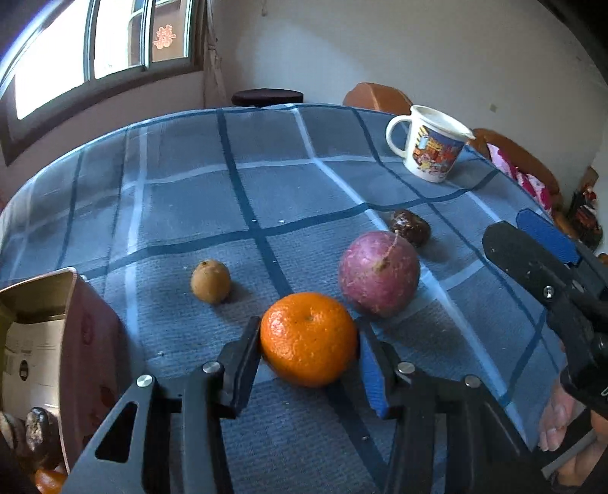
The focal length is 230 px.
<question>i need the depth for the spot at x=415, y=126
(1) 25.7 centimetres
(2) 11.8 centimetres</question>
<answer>1</answer>
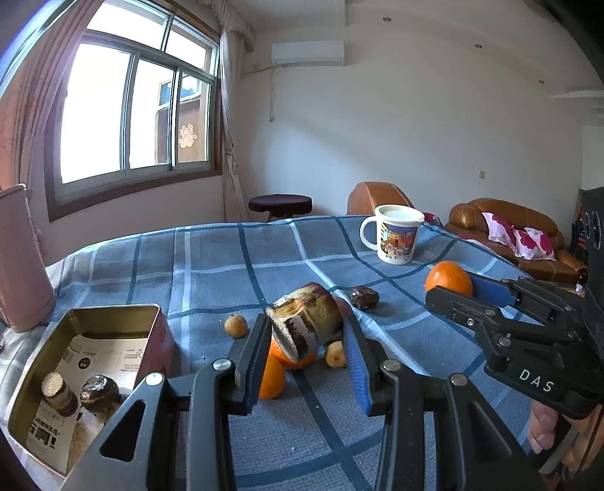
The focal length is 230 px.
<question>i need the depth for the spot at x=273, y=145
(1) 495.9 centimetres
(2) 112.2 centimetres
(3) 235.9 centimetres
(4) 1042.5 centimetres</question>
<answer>3</answer>
